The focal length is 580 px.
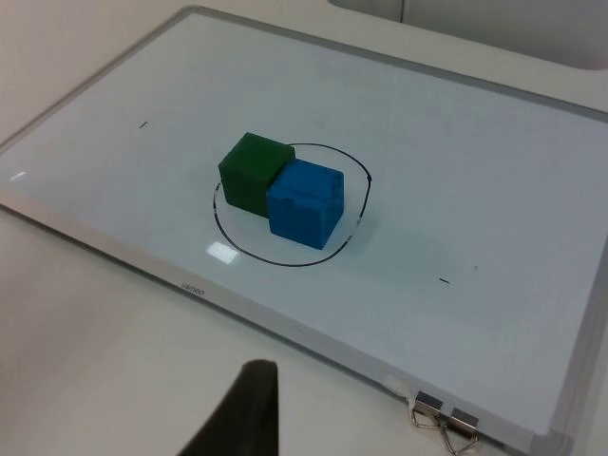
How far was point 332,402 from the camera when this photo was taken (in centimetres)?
40.6

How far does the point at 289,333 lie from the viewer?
44.0cm

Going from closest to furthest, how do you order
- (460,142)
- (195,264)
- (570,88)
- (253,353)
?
1. (253,353)
2. (195,264)
3. (460,142)
4. (570,88)

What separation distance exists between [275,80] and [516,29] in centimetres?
30.3

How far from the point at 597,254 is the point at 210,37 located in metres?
0.510

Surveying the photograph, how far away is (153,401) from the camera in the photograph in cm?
41.1

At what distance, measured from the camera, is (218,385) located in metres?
0.418

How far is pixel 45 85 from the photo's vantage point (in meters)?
0.675

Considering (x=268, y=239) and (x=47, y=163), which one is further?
(x=47, y=163)

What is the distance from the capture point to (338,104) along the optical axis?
2.053 ft

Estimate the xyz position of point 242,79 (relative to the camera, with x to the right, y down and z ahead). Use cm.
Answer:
(-6.9, -18.9, 66.5)

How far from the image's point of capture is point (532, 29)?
699mm

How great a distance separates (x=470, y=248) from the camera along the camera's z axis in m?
0.488

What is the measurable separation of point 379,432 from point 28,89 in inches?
21.71

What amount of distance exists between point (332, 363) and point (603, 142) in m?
0.361

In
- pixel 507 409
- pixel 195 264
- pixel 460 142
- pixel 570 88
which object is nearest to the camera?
pixel 507 409

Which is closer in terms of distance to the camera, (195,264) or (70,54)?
(195,264)

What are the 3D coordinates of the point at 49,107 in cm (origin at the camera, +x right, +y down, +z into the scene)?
(-27.9, -15.1, 64.5)

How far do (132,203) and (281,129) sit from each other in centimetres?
17.1

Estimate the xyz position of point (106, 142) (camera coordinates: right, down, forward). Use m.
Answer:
(-0.201, -0.105, 0.599)

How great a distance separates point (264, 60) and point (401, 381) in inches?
17.15

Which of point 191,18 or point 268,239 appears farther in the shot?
point 191,18

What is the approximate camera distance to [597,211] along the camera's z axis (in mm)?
511
